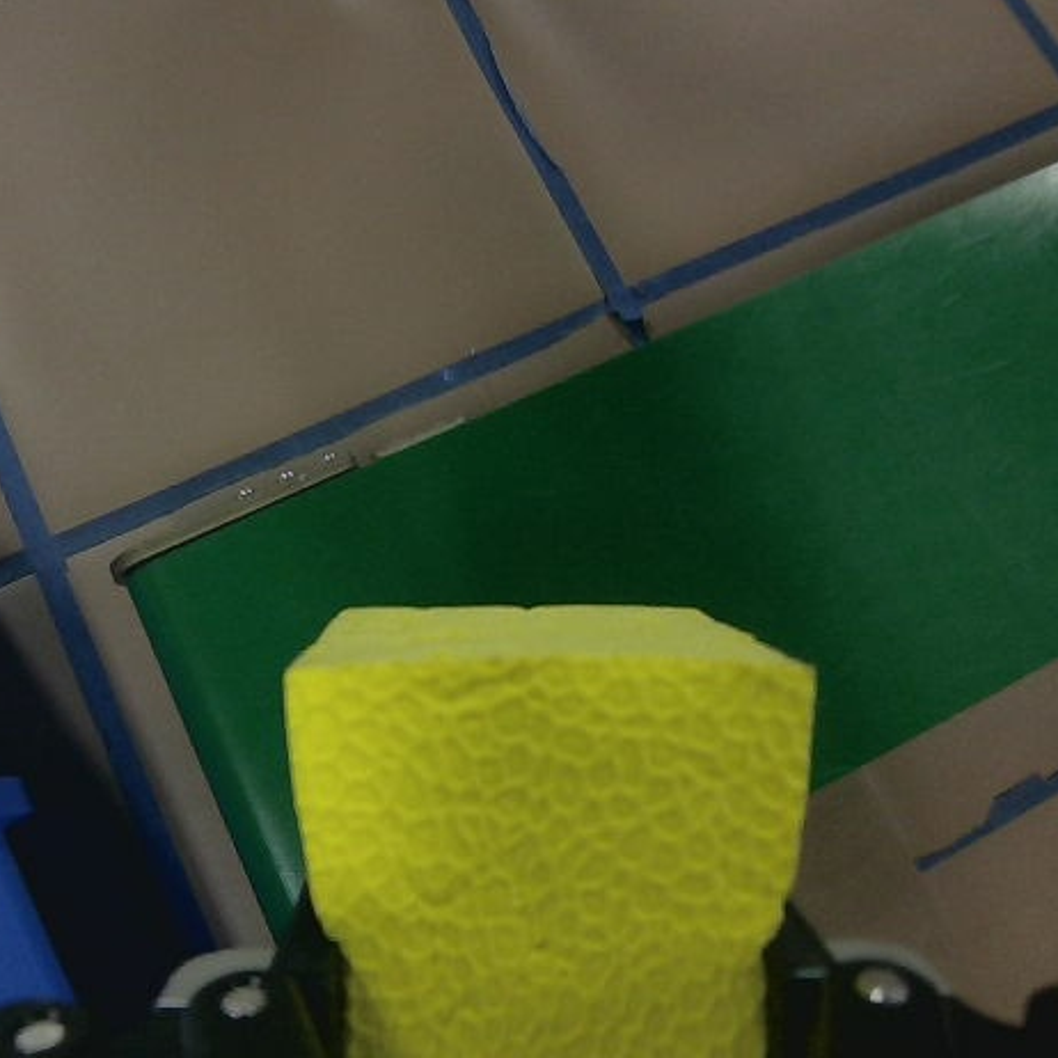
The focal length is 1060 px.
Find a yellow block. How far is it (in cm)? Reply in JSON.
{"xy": [543, 839], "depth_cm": 13.0}
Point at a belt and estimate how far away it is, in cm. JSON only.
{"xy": [807, 555], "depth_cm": 33.2}
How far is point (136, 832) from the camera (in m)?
0.368
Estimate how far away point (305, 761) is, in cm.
12.9
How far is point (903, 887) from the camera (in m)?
0.374
